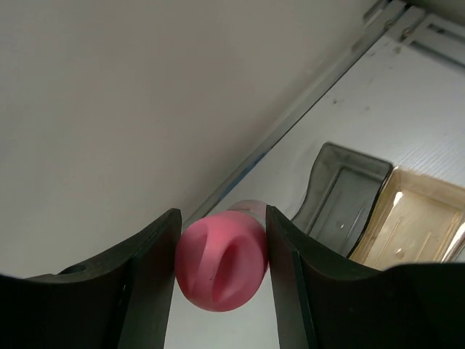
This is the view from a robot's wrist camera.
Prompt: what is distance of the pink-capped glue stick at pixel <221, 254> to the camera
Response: That's 112 millimetres.

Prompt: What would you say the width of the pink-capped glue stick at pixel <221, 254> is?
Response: Somewhere near 39 millimetres.

